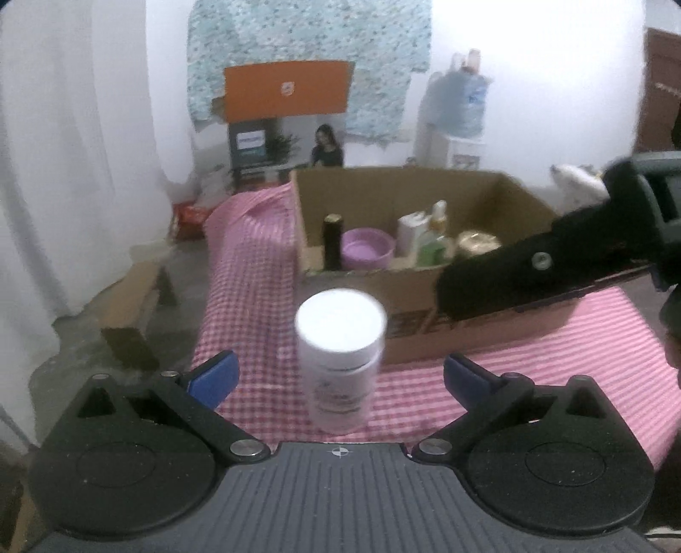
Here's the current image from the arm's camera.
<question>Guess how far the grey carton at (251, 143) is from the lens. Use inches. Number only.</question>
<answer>39.2</answer>
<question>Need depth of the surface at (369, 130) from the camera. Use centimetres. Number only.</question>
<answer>162.8</answer>
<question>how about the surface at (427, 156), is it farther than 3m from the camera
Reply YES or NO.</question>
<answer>NO</answer>
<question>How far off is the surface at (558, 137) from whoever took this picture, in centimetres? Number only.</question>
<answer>173.0</answer>
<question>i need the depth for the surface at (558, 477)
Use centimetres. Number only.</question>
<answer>4.5</answer>
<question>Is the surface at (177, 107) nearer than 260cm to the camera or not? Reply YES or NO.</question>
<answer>YES</answer>
